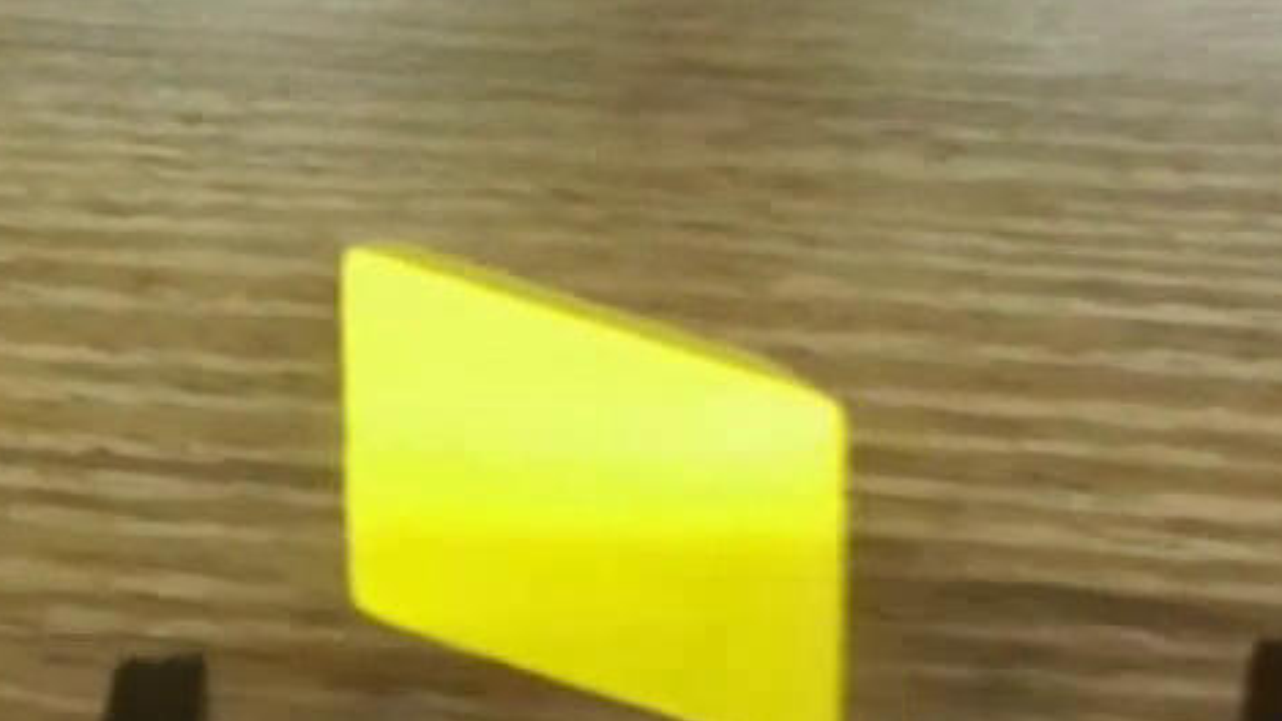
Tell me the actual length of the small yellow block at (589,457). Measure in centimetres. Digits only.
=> 5.2
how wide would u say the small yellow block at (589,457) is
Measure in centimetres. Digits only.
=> 3.7
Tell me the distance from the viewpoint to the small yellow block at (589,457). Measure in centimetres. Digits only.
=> 20.0
